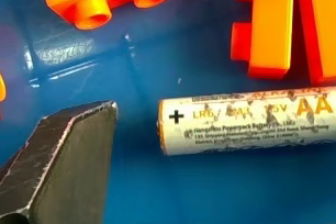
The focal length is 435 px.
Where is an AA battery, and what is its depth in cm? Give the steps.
Location: (261, 120)
Opposite edges: (258, 92), (262, 147)
Size in pixels = √((262 - 258)² + (147 - 92)²) = 55 px
Real size ≈ 1.3 cm
Distance = focal length × real size / size in pixels = 435 × 1.3 / 55 = 10.3 cm
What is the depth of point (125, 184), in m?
0.112
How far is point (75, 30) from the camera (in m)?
0.117
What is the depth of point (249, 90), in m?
0.114
